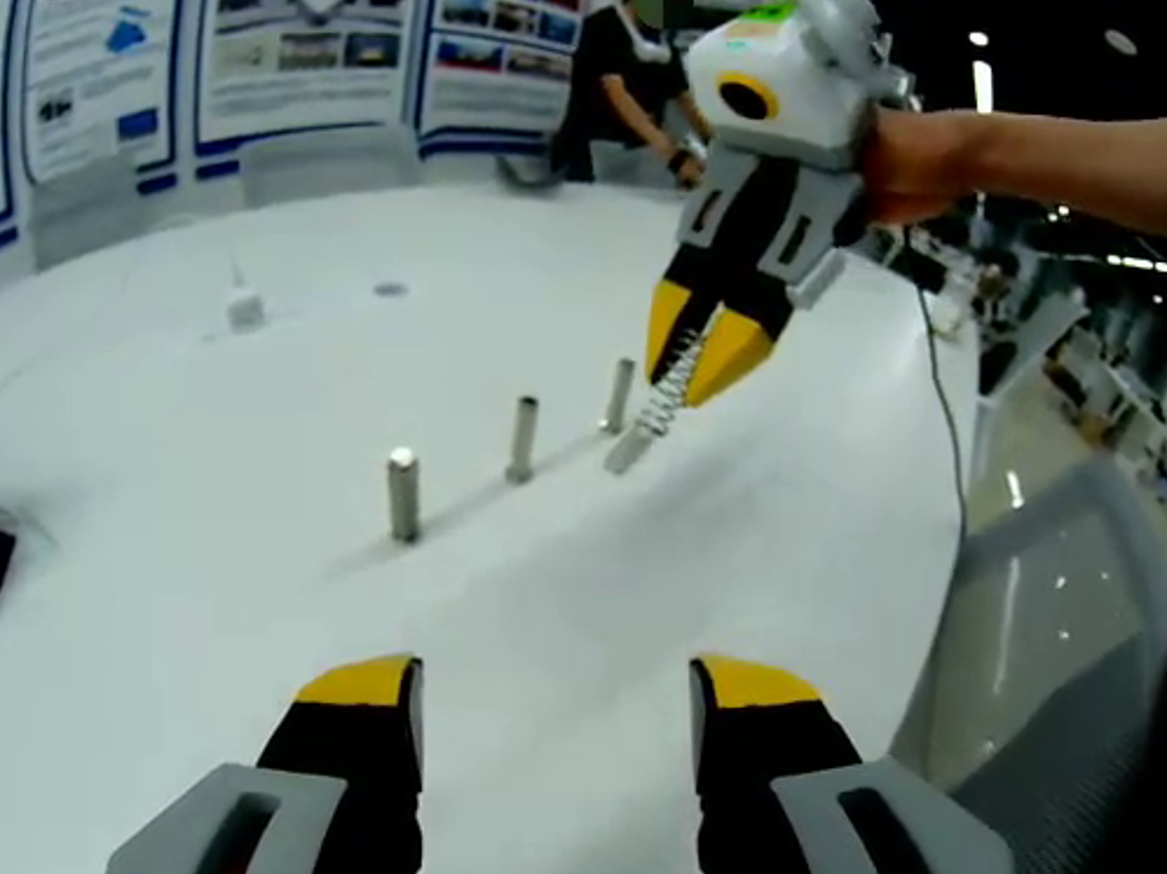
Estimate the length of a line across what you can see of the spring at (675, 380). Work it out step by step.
True size ~ 5.2 cm
Edge pixels: (648, 432), (701, 333)
Size in the image = sqrt((701 - 648)**2 + (432 - 333)**2) = 112 px
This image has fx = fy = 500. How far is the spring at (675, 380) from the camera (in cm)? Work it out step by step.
Distance from the camera = focal length * true size / size in the image = 500 * 5.2 / 112 = 23.2 cm
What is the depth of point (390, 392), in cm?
36.8
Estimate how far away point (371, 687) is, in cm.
8.4
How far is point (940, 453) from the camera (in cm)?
42.6
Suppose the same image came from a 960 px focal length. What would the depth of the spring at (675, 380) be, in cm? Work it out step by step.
Distance from the camera = focal length * true size / size in the image = 960 * 5.2 / 112 = 44.6 cm
